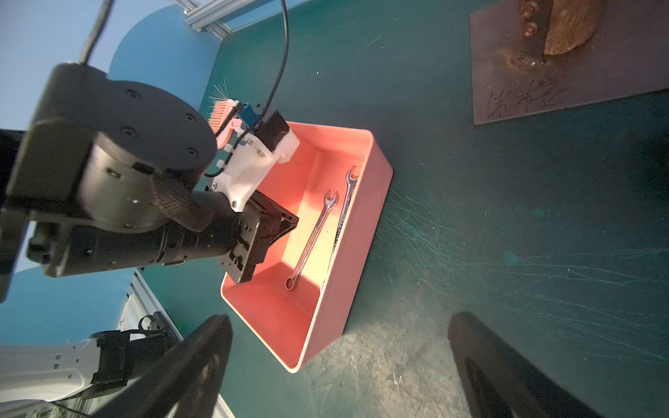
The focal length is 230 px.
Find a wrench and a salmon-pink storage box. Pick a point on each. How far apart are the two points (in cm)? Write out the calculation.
Wrench: at (331, 201), depth ~ 34.6 cm
Salmon-pink storage box: at (296, 321), depth ~ 30.2 cm
Difference in the image plane ~ 15.1 cm
Depth difference = 34.6 - 30.2 = 4.4 cm
Straight-line distance = sqrt(difference in the image plane**2 + depth difference**2) = sqrt(15.1**2 + 4.4**2) = 15.7 cm
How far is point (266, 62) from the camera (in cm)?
54.8
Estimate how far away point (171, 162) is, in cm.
13.4
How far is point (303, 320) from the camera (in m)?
0.31
